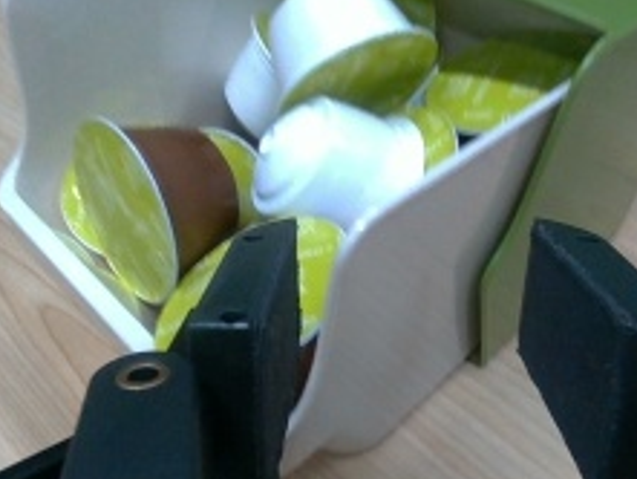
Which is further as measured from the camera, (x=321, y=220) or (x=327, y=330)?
(x=321, y=220)

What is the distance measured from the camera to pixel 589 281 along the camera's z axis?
0.250 feet

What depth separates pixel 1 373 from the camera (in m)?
0.213

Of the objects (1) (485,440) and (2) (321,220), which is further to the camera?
(1) (485,440)

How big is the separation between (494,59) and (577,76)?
61mm

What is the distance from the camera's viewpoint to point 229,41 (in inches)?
9.21

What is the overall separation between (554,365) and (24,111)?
171 mm

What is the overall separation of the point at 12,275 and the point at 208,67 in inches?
4.32

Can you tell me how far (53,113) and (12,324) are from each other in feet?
0.263

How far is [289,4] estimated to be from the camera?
7.29 inches

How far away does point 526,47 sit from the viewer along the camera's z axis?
0.194m

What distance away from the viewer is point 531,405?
0.713ft

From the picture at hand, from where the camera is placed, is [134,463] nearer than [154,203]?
Yes

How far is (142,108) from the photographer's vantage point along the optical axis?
8.75 inches

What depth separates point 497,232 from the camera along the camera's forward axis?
0.165 m

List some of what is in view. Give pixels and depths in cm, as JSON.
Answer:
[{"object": "white tray", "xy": [419, 258], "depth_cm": 13.9}, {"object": "capsules", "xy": [341, 160], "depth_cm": 16.7}]

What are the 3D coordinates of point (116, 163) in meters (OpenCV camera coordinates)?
(-0.052, -0.020, 0.166)

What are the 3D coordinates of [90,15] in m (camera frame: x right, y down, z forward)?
(-0.068, -0.068, 0.193)
